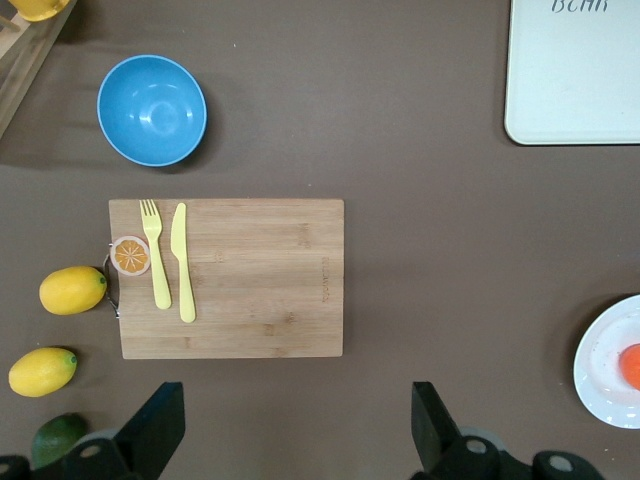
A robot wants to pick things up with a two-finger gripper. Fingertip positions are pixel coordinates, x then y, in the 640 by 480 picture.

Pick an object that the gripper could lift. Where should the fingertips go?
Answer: [[61, 261], [93, 314]]

